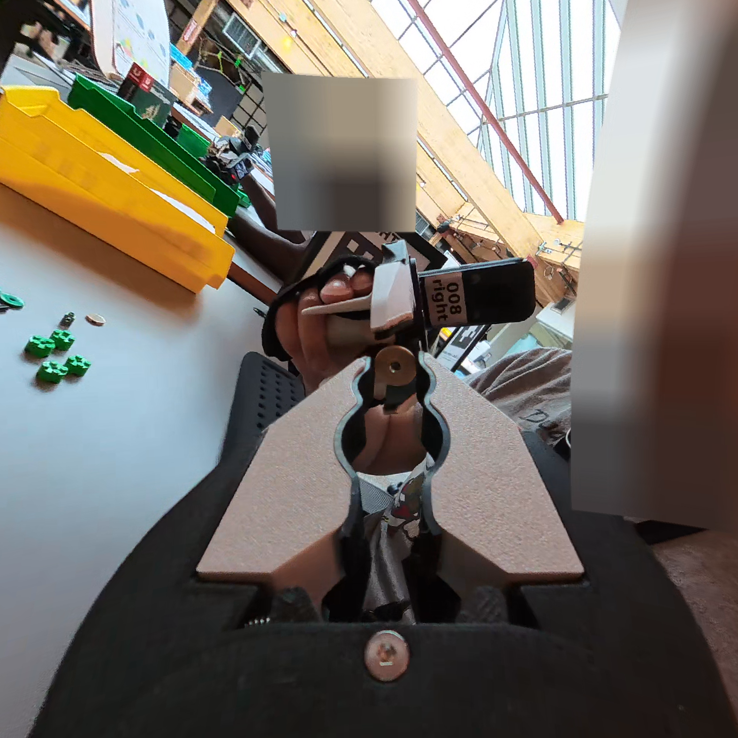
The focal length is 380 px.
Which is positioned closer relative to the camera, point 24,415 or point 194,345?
point 24,415

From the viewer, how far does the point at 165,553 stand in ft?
0.22

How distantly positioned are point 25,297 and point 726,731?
50.3 centimetres

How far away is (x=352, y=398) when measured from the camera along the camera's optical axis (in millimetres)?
108

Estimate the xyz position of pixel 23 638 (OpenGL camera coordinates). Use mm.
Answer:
(-161, -128, -184)

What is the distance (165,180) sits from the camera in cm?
72.2

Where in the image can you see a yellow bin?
(109, 190)

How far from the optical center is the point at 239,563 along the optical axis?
65mm

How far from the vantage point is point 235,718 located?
0.04 meters

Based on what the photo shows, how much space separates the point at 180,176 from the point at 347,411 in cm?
90.6

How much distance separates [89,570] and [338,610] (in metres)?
0.18

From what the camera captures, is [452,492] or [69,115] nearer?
[452,492]

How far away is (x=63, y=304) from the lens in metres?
0.41

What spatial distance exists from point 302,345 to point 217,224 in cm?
64.1

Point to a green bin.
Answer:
[152,137]

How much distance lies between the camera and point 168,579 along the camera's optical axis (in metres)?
0.06

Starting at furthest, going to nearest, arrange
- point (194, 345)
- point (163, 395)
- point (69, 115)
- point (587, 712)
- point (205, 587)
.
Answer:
point (69, 115), point (194, 345), point (163, 395), point (205, 587), point (587, 712)

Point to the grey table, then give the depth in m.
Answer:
(94, 453), 0.290 m

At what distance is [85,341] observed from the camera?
384 millimetres

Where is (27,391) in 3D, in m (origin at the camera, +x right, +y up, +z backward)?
(-0.247, -0.019, -0.298)
